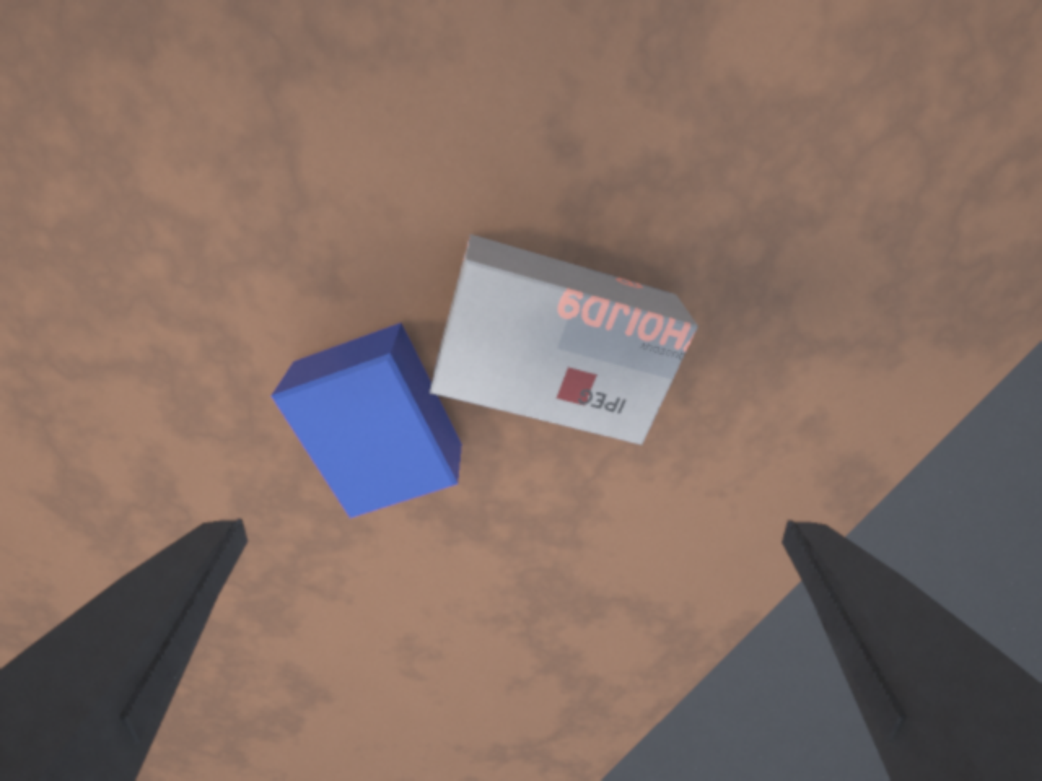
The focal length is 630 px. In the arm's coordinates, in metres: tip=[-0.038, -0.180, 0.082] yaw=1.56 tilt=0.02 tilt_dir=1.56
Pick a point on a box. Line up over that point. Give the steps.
Box: at (560, 342)
Where the gripper would land: (510, 340)
Offset right in the picture ≈ 0.016 m
Offset up in the picture ≈ -0.001 m
Picture right, in the arm's axes = (cos(yaw), sin(yaw)) = (cos(1.56), sin(1.56)) = (0.011, 1.000)
Picture up, in the arm's axes = (-sin(yaw), cos(yaw)) = (-1.000, 0.011)
Move = offset right × picture right + offset up × picture up = 0.016 × (0.011, 1.000) + (-0.001) × (-1.000, 0.011) = (0.001, 0.016) m
New position = tip + move = (-0.038, -0.180) + (0.001, 0.016) = (-0.037, -0.164) m
Length of the move = √(0.001² + 0.016²) = 0.016 m
Lined up before moving (within 0.02 m)? 0.016 < 0.02, so yes
